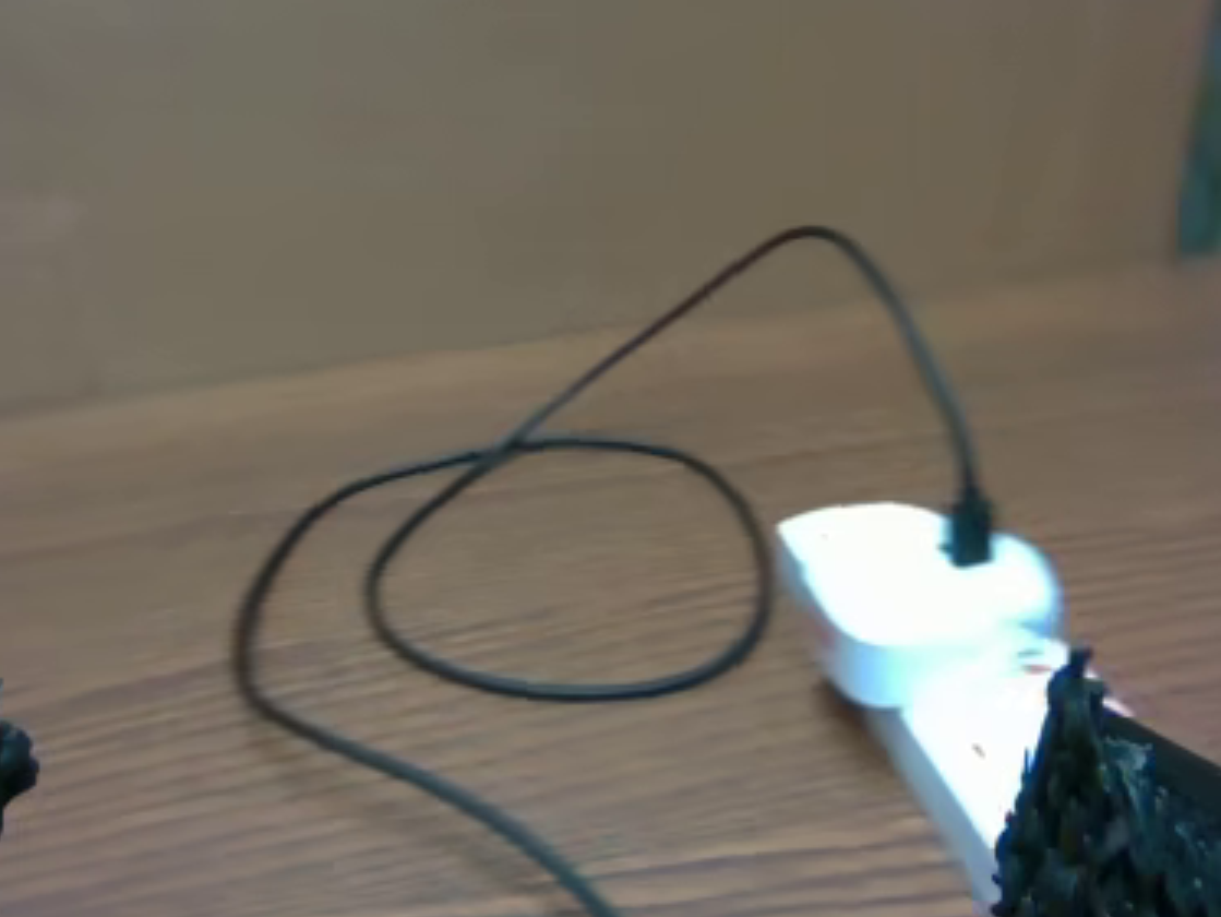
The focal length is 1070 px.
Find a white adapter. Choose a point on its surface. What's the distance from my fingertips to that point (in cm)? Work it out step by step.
Where the fingertips would meet: at (515, 748), depth ~ 9.5 cm
White adapter: at (937, 643), depth ~ 30.2 cm
Forward = object depth - fingertip depth = 30.2 - 9.5 = 20.7 cm
Right of the fingertips ~ 12.0 cm
Down from the fingertips ~ 4.7 cm
Distance = sqrt(forward**2 + right**2 + down**2) = sqrt(20.7**2 + 12.0**2 + 4.7**2) = 24.4 cm
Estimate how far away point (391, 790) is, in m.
0.33
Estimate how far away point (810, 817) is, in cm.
31.0
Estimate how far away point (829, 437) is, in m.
0.51
